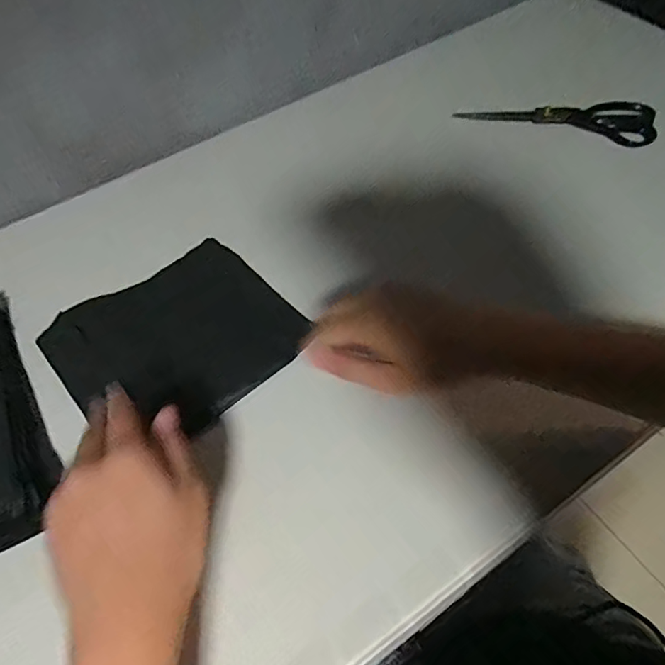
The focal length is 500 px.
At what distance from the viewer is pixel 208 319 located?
0.530 metres

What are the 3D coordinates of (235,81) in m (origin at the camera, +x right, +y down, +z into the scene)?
(-0.130, -0.334, 0.665)

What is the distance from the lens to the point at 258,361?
0.495m

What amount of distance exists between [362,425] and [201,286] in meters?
0.242

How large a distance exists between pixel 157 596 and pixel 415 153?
2.186ft

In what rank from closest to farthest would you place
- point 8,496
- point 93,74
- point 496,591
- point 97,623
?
point 97,623, point 8,496, point 496,591, point 93,74

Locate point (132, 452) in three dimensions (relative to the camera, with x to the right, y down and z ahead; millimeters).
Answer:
(-118, 71, 295)

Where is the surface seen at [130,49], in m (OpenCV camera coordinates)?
(-0.235, -0.329, 0.580)

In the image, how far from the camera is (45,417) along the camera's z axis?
0.462m

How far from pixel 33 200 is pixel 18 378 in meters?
0.240

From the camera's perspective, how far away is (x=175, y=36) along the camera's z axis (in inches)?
23.72

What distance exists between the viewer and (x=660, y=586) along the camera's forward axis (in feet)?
3.372

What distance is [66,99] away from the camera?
0.566 m

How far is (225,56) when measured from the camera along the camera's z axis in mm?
646

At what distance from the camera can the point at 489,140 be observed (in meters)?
0.694

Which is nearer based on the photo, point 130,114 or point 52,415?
point 52,415

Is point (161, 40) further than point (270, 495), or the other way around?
point (161, 40)

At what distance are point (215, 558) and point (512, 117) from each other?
0.631 meters

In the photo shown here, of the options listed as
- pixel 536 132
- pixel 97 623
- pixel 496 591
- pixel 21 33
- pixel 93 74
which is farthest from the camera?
pixel 536 132

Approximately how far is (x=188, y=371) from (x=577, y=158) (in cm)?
56.7

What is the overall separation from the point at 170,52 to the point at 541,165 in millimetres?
506

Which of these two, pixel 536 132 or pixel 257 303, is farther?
pixel 536 132

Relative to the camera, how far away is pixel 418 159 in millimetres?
749
